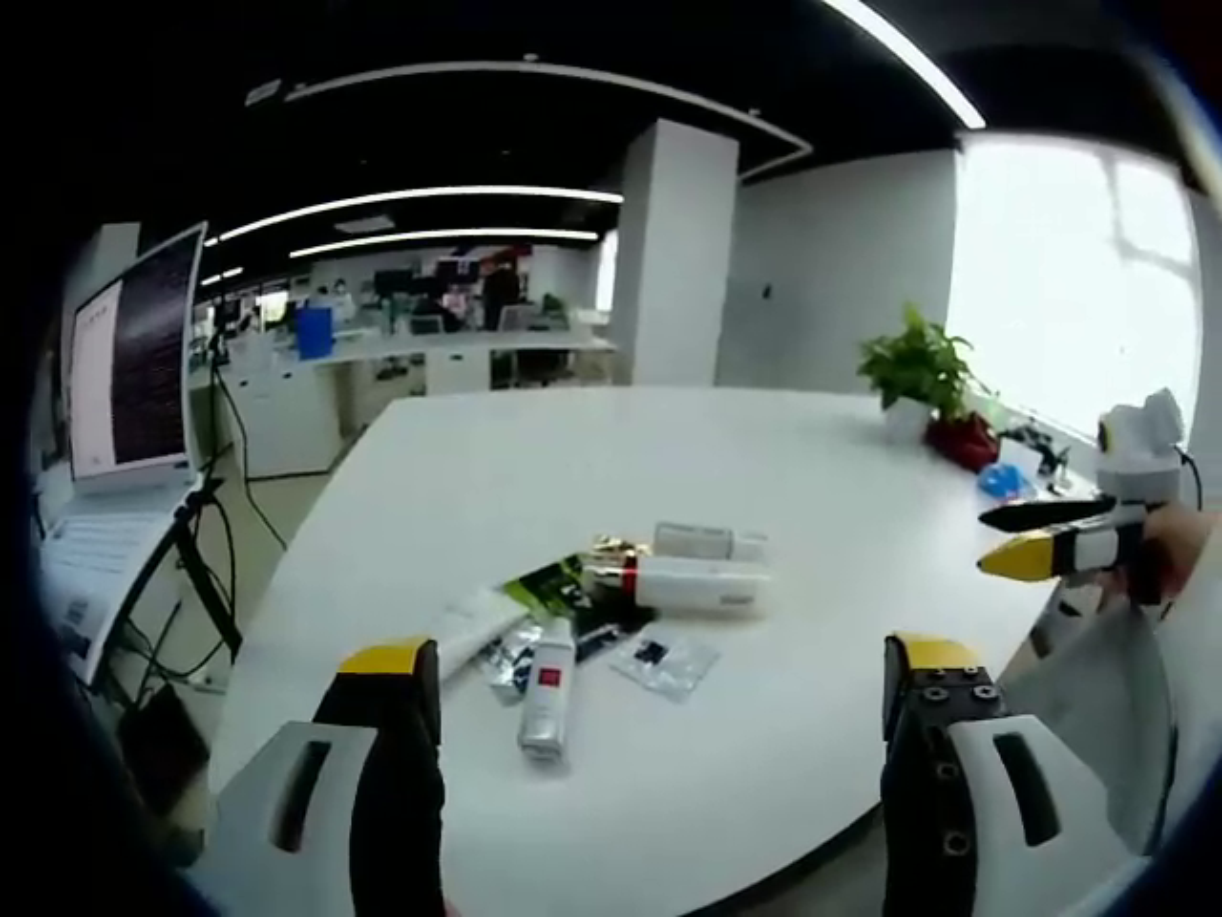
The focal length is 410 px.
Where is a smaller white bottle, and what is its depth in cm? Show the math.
Location: (709, 543)
Endpoints: (656, 537), (766, 547)
Size in the image = √((766 - 656)² + (547 - 537)²) = 110 px
Physical size ≈ 12.0 cm
Depth = focal length × physical size / size in the image = 410 × 12.0 / 110 = 44.7 cm
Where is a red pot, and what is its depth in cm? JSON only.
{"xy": [965, 442], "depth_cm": 83.7}
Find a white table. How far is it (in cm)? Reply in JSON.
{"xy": [573, 449], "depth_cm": 70.1}
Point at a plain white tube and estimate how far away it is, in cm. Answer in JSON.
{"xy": [468, 625], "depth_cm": 27.6}
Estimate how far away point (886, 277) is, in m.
2.101
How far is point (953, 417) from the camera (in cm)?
88.5
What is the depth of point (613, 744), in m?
0.221
